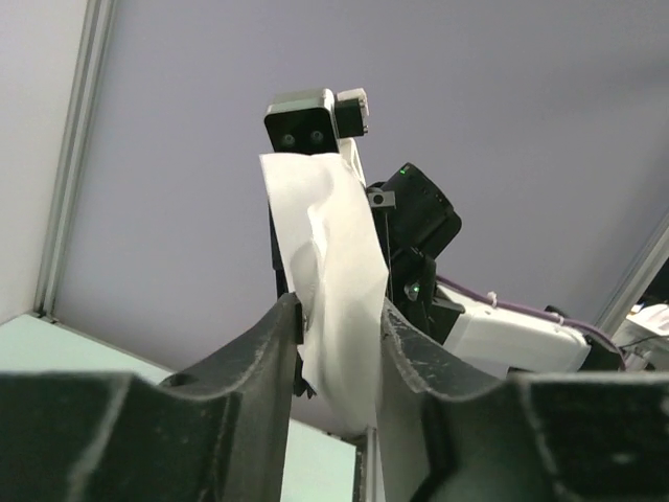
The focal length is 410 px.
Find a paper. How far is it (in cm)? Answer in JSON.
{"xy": [324, 224], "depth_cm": 15.1}
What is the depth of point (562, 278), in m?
0.749
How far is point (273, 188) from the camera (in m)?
0.158
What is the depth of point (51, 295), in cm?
84.6
